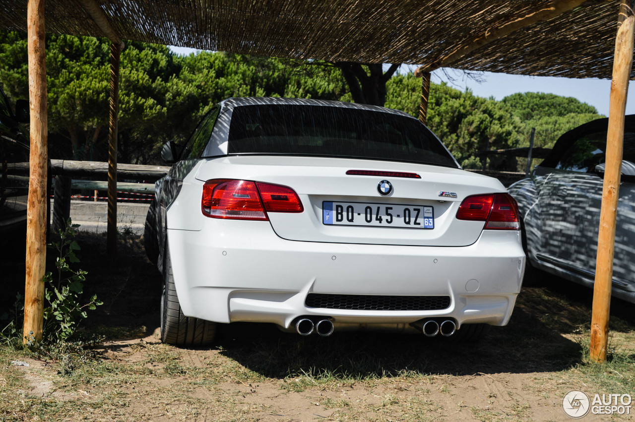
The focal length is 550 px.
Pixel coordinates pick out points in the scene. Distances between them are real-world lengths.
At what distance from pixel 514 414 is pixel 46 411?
227cm

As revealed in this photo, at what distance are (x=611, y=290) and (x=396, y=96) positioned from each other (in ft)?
97.4

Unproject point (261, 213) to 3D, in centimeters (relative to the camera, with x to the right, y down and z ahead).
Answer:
(-28, 2, 282)

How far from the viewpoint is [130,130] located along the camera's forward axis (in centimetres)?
2706

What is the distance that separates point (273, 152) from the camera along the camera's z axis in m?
3.36

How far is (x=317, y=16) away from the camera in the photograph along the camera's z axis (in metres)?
5.10

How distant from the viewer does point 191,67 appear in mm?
28141

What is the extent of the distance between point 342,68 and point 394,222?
282 inches

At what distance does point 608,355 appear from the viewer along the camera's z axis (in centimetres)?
377

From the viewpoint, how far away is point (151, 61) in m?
26.1

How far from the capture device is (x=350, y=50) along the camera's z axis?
610cm

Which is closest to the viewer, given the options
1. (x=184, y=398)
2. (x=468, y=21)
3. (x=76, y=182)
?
(x=184, y=398)

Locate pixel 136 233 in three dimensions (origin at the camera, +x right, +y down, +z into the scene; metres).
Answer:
(-3.23, 0.41, 9.86)

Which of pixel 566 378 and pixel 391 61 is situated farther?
pixel 391 61

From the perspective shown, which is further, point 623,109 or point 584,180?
point 584,180

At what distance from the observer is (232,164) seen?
2.91 metres

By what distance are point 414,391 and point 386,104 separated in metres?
29.5

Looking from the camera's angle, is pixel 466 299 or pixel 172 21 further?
pixel 172 21

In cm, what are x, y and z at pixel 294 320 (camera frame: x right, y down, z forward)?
(-12, 57, 290)

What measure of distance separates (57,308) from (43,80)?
4.63ft

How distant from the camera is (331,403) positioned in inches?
113

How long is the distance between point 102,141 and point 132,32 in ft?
74.2

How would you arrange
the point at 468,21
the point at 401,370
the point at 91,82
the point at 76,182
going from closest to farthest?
the point at 401,370, the point at 468,21, the point at 76,182, the point at 91,82
